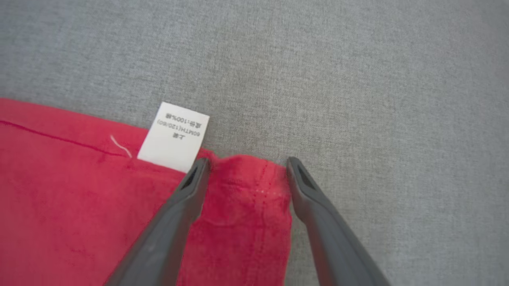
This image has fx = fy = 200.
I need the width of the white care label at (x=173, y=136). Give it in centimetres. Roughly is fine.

3 cm

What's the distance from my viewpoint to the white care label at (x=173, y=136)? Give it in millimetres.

99 mm

